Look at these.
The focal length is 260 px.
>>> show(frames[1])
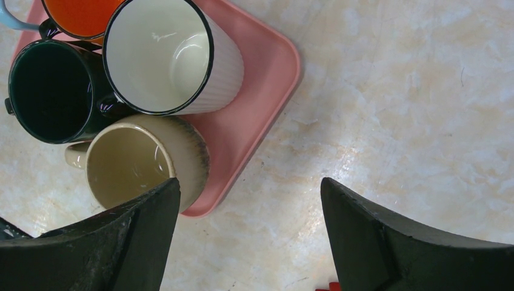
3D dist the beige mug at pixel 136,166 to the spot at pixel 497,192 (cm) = 34.4
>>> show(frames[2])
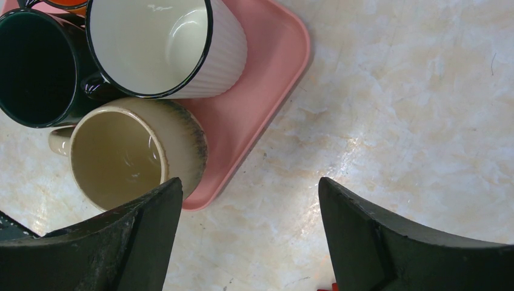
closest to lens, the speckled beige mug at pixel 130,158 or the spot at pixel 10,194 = speckled beige mug at pixel 130,158
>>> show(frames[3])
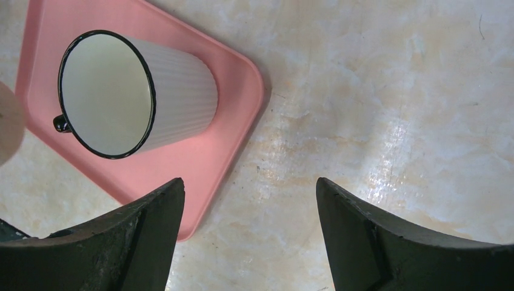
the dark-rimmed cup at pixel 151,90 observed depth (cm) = 16.8
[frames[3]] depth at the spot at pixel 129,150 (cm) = 18.2
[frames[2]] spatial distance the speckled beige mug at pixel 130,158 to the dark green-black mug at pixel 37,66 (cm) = 11.2
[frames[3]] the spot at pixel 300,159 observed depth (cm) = 24.5
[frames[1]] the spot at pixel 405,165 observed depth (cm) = 25.6
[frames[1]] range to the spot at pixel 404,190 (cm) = 25.9
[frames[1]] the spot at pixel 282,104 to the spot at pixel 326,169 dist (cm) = 8.1
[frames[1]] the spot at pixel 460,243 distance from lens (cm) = 6.3
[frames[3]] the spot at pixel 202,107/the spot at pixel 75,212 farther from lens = spot at pixel 75,212
